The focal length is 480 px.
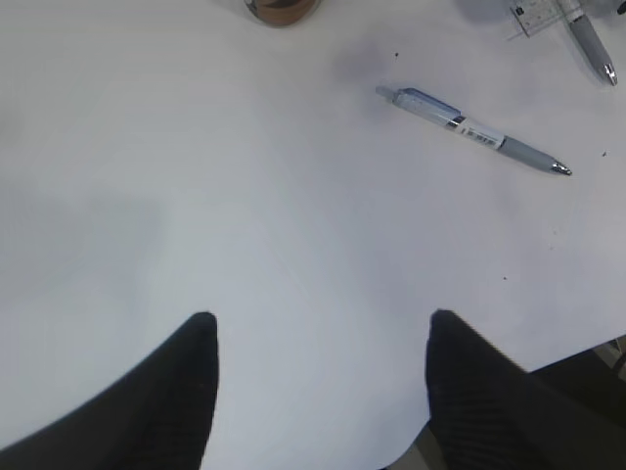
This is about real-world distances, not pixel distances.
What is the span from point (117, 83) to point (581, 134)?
0.34m

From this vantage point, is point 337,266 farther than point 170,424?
Yes

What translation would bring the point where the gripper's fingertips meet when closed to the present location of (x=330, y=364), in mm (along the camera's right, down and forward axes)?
(9, 74, 229)

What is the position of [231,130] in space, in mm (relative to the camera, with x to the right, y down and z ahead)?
(-61, -65, 353)

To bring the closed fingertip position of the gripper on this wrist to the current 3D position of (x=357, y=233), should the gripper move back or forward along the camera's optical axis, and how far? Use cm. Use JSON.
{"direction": "forward", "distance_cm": 23.1}

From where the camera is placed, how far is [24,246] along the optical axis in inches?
13.81

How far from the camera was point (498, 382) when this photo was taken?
8.4cm

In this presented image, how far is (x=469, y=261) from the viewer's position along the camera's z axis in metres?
0.35

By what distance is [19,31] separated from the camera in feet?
1.16

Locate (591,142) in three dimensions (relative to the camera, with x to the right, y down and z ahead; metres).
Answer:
(0.202, -0.056, 0.353)

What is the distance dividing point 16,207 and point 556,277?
0.39 meters

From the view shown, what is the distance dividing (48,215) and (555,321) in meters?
0.38

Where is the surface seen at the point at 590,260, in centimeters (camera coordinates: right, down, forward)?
(20.0, 3.0, 35.1)

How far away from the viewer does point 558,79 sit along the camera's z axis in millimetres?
354

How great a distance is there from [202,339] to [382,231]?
258mm

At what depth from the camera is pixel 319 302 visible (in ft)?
1.15

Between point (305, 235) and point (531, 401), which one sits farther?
point (305, 235)

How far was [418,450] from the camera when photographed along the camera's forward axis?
35.0cm

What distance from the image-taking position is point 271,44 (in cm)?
35.5

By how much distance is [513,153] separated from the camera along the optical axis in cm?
34.6

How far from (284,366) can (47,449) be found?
29.4 centimetres

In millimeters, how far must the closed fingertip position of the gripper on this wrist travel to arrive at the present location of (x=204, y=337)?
31

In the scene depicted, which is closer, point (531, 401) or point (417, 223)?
point (531, 401)

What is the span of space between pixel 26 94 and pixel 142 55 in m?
0.09

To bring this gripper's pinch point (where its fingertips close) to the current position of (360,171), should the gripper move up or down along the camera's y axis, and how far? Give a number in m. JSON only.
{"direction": "up", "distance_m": 0.067}
